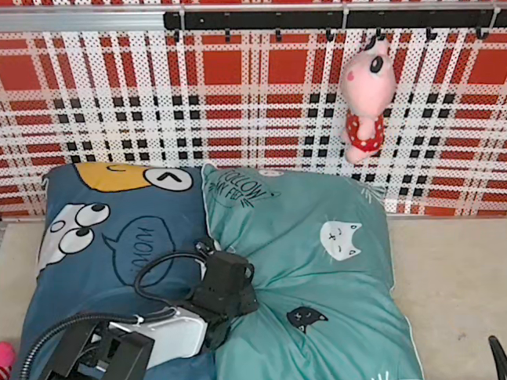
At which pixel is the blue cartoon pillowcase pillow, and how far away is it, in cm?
(115, 238), 99.7 cm
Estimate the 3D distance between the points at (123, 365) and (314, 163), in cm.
75.2
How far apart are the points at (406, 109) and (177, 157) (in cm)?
45.9
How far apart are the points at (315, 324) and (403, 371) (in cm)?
15.8
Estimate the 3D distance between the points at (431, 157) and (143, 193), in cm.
59.1
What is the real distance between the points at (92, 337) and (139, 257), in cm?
35.5
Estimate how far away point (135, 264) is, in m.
0.967
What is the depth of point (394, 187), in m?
1.249
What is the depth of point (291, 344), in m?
0.923
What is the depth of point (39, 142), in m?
1.134
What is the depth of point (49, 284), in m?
0.961
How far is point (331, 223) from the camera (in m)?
1.104
